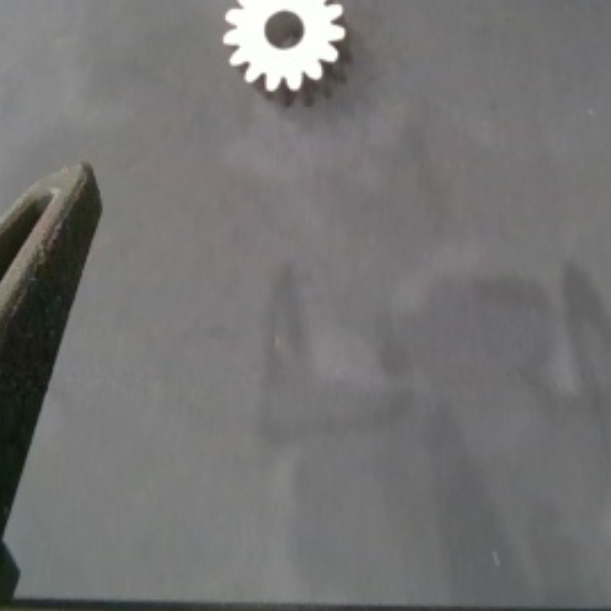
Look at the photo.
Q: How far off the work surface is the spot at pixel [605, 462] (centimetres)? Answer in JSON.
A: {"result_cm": 0.0}
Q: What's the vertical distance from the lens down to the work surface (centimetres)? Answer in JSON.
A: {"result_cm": 27.4}
